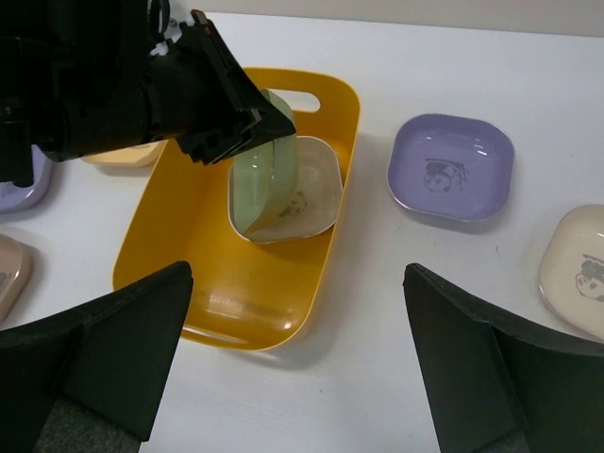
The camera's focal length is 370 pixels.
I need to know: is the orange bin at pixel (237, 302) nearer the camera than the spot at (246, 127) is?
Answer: No.
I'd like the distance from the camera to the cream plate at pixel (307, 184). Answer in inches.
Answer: 19.1
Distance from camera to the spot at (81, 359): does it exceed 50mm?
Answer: Yes.
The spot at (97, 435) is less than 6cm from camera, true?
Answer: No.
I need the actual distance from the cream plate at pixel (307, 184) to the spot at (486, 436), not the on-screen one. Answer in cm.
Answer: 42.0
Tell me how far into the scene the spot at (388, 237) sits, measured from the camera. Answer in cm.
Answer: 45.8
